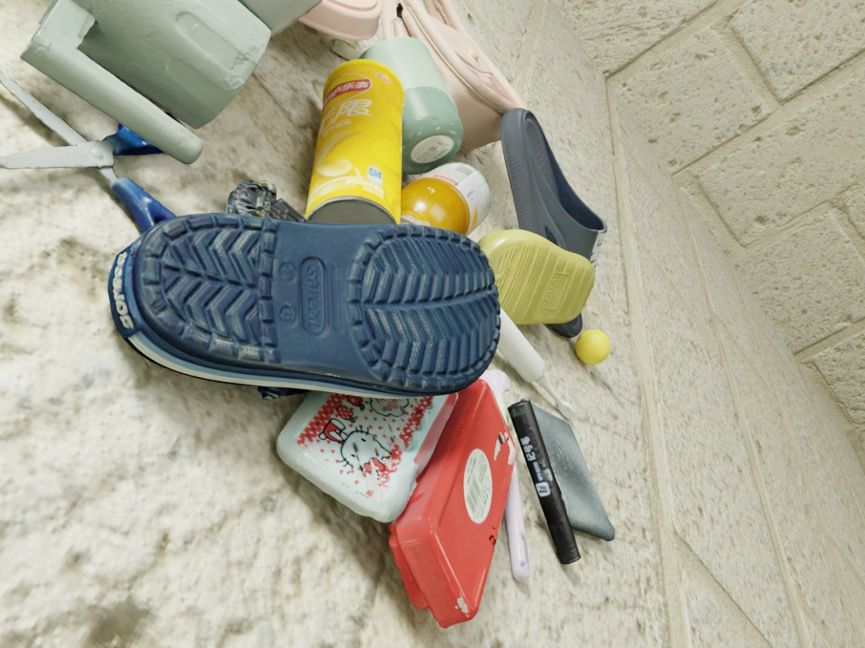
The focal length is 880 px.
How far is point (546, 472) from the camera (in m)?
0.69
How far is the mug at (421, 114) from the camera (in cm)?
83.9
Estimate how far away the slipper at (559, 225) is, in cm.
96.8
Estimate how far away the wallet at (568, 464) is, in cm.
77.7
